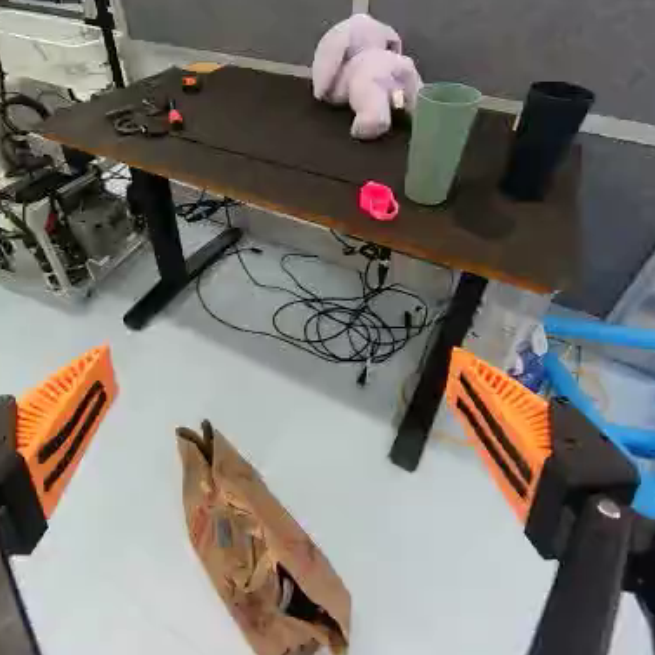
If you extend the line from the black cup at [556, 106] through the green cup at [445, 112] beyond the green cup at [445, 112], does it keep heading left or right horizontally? left
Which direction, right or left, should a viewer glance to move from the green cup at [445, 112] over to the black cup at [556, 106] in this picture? right
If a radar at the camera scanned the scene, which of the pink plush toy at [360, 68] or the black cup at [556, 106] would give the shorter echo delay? the black cup
